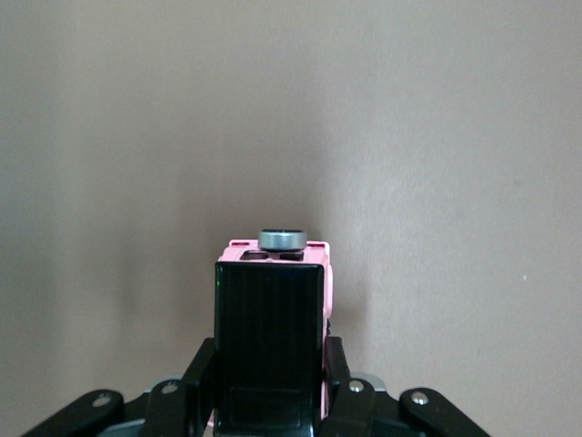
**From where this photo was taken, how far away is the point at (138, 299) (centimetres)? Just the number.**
18.7

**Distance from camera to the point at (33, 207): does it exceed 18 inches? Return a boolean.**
false

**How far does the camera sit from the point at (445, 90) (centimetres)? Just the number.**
17.9

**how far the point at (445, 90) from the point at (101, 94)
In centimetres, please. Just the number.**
17.9

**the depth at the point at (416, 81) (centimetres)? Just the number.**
17.9

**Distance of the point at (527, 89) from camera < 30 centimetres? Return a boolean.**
true

